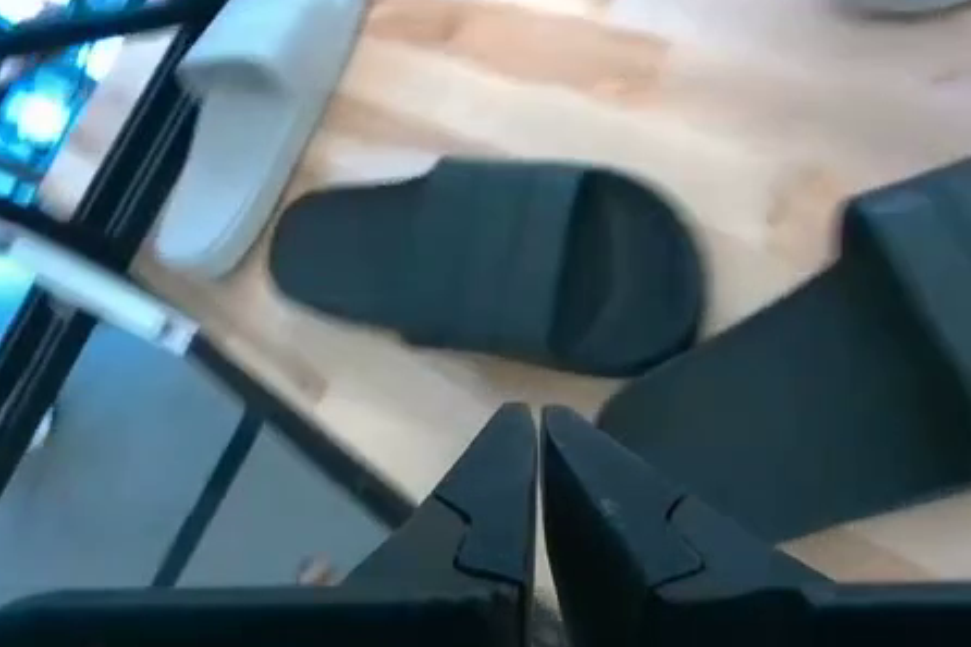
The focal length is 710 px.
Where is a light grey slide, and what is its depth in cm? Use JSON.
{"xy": [262, 64], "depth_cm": 44.0}
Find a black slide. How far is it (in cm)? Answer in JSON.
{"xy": [514, 260], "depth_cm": 31.4}
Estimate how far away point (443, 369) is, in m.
0.38
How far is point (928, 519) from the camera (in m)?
0.26
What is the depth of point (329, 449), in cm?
39.9
